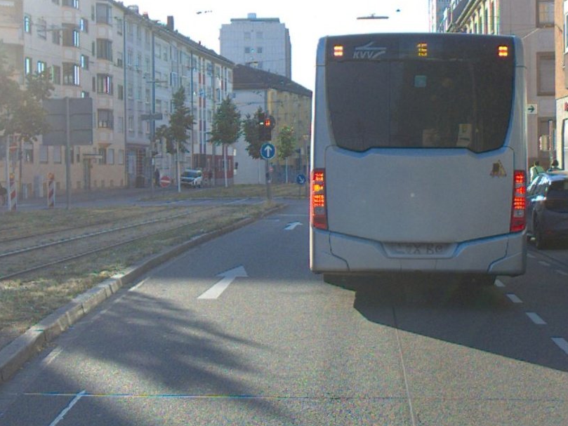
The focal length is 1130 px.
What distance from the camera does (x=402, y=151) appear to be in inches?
506

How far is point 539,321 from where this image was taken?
39.3 feet

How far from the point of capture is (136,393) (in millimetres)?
8038

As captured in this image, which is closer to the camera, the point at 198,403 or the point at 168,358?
the point at 198,403

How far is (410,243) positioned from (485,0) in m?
57.1

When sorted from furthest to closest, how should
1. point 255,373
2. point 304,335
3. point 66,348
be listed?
point 304,335
point 66,348
point 255,373

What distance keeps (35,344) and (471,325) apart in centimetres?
458

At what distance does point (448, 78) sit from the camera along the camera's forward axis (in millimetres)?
12846

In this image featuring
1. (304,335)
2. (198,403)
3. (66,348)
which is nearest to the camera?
(198,403)

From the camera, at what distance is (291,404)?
7767 millimetres

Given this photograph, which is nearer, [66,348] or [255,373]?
[255,373]

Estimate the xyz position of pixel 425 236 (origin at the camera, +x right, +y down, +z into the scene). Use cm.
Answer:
(161, 25, 1289)

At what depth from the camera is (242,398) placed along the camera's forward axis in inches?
310

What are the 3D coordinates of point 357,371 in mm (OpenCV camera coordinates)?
(580, 1188, 8958)

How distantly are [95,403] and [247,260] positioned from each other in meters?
12.6

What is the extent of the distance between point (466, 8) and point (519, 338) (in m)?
65.2

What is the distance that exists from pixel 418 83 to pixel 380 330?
301 centimetres

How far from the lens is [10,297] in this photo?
13231mm

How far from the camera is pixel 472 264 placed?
12.8 m

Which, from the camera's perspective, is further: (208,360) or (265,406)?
(208,360)

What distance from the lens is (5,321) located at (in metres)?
11.1

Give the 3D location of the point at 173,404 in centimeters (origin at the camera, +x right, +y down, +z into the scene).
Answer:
(-74, 122, 764)

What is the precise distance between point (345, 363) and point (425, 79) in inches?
178
